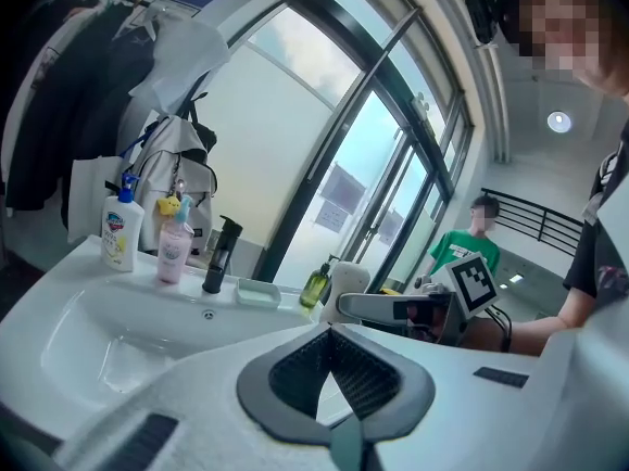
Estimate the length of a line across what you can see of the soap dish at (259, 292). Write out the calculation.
Physical span ≈ 12.8 cm
Opposite edges: (234, 290), (281, 297)
Span in the image = sqrt((281 - 234)^2 + (297 - 290)^2) = 48 px
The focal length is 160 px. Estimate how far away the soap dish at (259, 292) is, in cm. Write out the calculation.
Depth = focal length * physical span / span in the image = 160 * 12.8 / 48 = 42.7 cm
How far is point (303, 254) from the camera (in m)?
1.45
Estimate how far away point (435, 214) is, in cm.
267.1
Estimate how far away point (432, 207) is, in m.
2.54
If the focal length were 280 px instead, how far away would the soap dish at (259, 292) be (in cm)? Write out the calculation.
Depth = focal length * physical span / span in the image = 280 * 12.8 / 48 = 74.7 cm
